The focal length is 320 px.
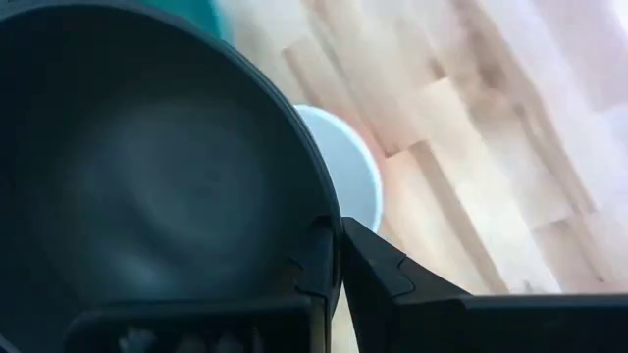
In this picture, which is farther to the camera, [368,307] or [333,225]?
[333,225]

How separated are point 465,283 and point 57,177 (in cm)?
35.5

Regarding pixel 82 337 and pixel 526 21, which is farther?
pixel 526 21

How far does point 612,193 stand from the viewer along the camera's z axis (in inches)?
11.30

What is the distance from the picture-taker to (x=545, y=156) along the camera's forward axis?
0.971 feet

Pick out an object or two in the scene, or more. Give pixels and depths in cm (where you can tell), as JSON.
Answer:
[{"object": "white bowl", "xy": [345, 169]}, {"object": "black bowl", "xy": [147, 176], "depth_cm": 14.4}]

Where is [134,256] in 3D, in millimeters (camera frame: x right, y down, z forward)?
(-83, 38, 149)

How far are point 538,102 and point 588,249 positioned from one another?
0.148m

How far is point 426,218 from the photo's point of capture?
33.4 cm

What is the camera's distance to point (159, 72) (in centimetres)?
12.2

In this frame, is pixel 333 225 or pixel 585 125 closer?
pixel 333 225

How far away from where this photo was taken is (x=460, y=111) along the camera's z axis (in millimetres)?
308

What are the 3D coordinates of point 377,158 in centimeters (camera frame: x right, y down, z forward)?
(6.8, -1.7, 33.7)

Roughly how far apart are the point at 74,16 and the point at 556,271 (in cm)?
40.5

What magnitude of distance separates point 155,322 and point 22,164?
0.146 meters

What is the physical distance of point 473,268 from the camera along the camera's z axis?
0.330 metres

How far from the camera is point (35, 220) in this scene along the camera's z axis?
0.140 meters

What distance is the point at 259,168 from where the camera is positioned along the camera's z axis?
134 millimetres
